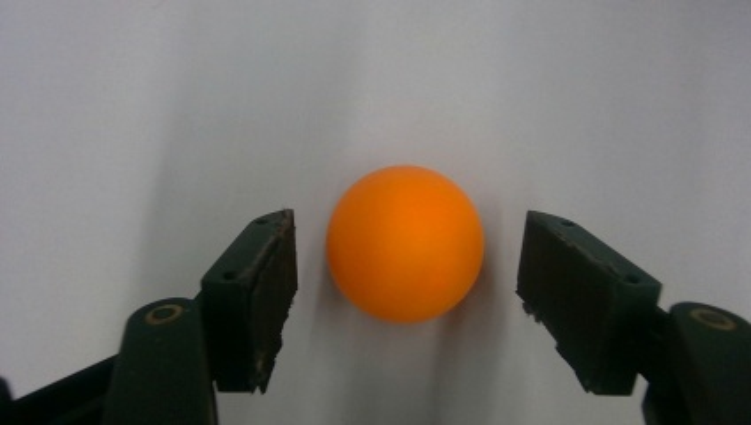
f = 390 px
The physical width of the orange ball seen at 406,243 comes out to 3.9 cm.
